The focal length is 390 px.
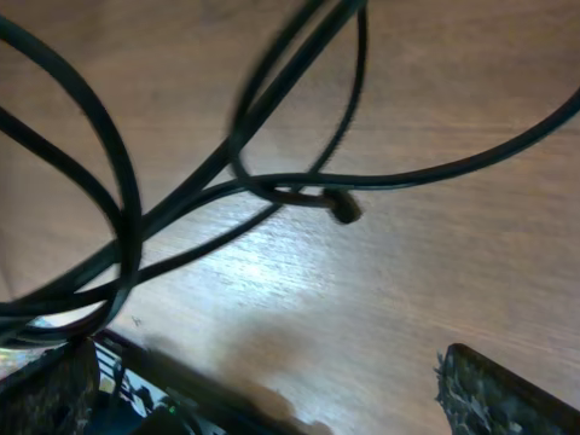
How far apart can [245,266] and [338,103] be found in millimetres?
142

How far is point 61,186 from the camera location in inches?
17.20

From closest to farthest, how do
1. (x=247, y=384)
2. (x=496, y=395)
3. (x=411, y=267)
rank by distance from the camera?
(x=496, y=395)
(x=411, y=267)
(x=247, y=384)

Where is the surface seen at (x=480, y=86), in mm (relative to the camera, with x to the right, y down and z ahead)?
(78, -54, 163)

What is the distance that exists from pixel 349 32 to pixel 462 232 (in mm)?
109

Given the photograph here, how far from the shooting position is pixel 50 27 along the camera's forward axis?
13.22 inches

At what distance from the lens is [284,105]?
222 millimetres

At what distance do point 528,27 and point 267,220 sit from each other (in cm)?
17.0

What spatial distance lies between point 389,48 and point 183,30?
0.139 m

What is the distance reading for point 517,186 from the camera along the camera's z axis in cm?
16.8

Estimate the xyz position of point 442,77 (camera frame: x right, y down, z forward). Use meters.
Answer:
(0.065, -0.060, 0.170)

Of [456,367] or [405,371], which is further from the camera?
[405,371]

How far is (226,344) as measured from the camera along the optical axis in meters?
0.345

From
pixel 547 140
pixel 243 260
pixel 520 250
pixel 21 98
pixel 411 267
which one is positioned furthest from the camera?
pixel 21 98

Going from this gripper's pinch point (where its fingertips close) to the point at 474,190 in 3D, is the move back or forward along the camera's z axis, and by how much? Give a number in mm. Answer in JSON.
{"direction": "forward", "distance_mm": 84}

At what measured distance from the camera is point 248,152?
0.249 metres

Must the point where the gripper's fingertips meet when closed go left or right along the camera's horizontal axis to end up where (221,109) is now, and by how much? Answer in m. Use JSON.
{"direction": "left", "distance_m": 0.040}

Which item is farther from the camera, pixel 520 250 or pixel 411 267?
pixel 411 267

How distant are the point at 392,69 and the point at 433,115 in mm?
28

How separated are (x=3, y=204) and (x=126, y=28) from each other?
0.464 m

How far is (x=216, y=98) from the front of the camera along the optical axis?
25.0 centimetres

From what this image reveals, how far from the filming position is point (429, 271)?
0.676 ft

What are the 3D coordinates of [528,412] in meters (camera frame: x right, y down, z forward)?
(0.040, 0.032, 0.066)

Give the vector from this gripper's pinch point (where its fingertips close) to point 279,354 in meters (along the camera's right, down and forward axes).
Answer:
(-0.004, 0.072, 0.210)

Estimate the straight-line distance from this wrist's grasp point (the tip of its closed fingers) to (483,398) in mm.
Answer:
46

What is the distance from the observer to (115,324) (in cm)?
47.7

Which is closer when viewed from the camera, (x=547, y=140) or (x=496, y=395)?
(x=496, y=395)
